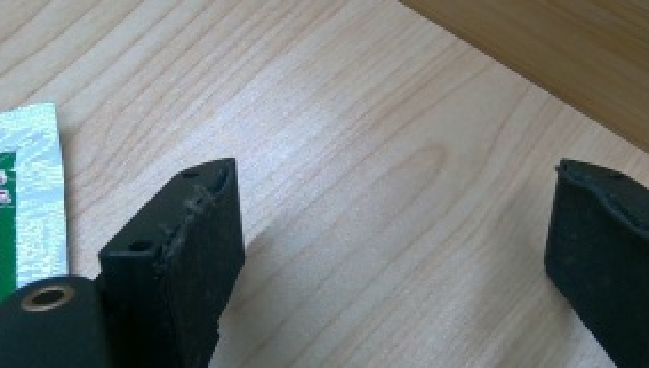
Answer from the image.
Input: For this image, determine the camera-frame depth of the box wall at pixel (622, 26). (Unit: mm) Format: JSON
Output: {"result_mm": 95}
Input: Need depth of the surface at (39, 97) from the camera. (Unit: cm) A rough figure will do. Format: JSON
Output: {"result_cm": 13}
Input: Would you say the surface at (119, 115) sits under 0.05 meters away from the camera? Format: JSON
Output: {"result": false}
